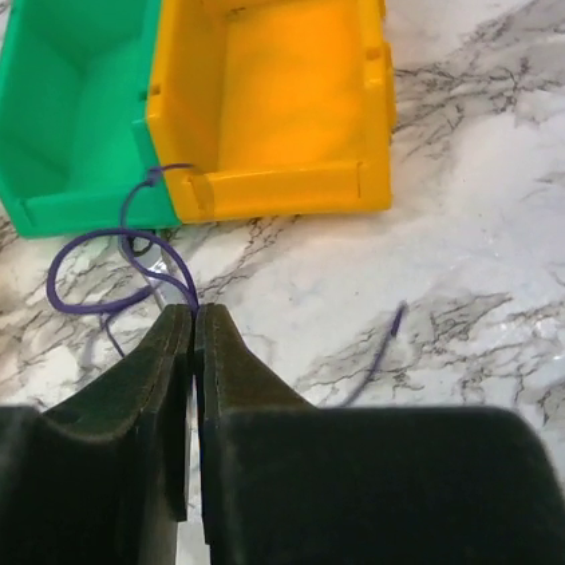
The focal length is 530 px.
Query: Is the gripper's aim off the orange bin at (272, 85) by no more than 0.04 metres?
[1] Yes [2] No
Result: [2]
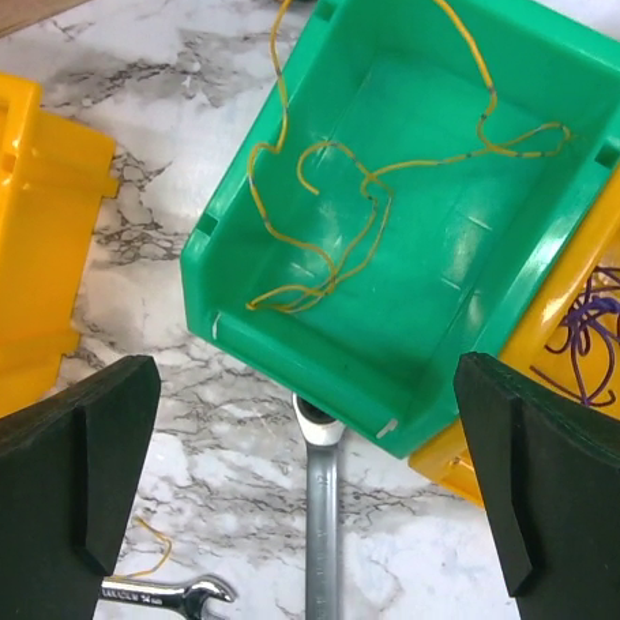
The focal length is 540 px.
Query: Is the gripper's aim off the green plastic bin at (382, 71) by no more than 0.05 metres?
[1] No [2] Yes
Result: [2]
